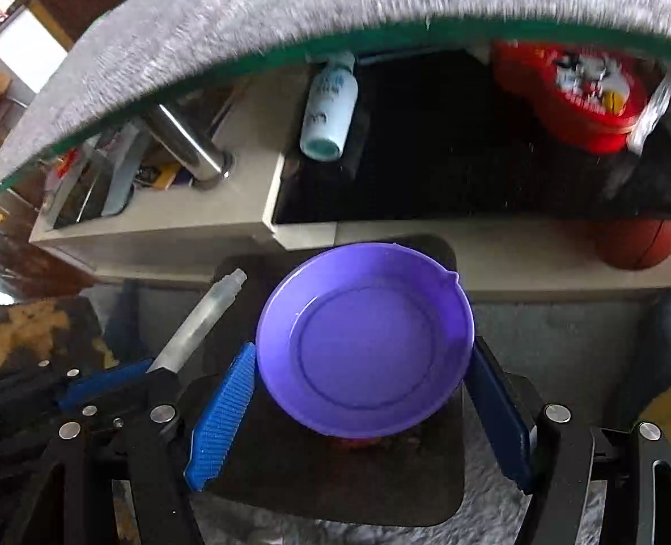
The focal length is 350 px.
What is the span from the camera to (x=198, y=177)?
0.320 m

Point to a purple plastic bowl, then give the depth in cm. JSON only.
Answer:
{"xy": [364, 344], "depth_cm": 12.8}

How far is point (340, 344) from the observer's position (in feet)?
0.428

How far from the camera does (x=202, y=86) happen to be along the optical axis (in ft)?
0.427

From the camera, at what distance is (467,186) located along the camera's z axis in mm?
253

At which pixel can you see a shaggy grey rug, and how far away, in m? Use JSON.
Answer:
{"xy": [482, 536], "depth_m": 0.310}

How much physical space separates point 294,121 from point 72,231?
1.223ft

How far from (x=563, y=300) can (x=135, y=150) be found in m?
0.585

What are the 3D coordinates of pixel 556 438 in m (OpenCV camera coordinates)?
(0.049, 0.038, 0.060)

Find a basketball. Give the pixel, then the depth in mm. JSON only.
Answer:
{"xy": [638, 242], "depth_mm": 236}

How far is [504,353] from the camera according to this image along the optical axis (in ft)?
1.258

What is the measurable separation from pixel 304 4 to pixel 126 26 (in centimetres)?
29.6

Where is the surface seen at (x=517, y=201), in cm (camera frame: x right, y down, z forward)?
(13.7, -5.3, 23.5)

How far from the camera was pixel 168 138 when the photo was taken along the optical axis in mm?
270

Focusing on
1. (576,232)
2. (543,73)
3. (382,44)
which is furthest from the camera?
(576,232)

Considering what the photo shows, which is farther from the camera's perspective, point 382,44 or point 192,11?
point 192,11

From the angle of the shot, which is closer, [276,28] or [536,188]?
[276,28]

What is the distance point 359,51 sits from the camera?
0.344ft

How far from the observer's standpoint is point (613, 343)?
1.079ft

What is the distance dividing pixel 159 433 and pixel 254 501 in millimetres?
183
